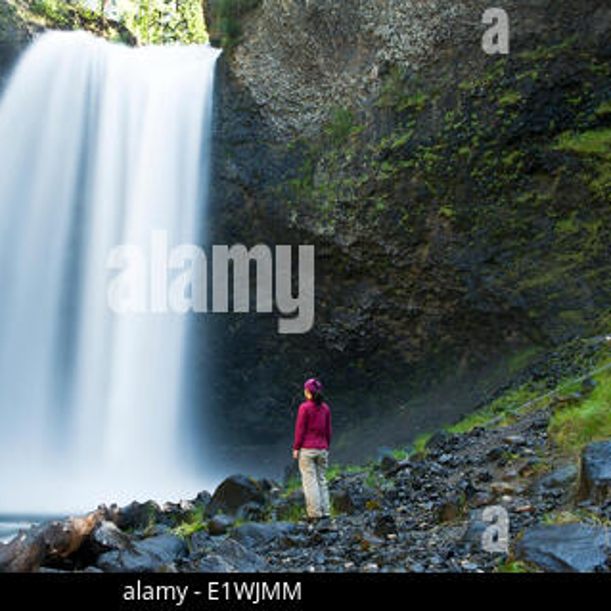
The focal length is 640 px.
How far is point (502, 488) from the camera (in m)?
6.117
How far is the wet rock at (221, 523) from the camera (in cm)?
757.4
